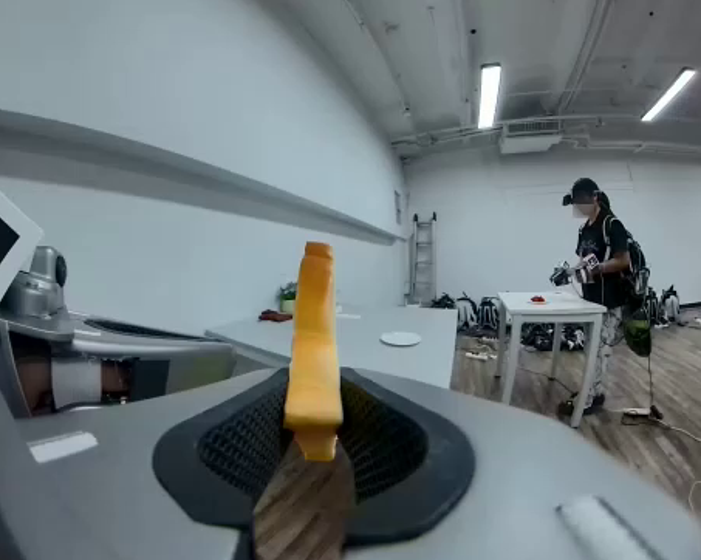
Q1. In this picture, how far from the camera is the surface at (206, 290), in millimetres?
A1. I'd estimate 911 mm.

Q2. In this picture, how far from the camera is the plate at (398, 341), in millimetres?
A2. I'd estimate 872 mm.

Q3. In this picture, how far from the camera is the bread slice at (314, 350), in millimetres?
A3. I'd estimate 108 mm.

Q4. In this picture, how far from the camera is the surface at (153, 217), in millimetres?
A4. I'd estimate 665 mm.

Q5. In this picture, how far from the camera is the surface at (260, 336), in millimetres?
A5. I'd estimate 893 mm.

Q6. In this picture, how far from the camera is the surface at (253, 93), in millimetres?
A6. I'd estimate 888 mm.

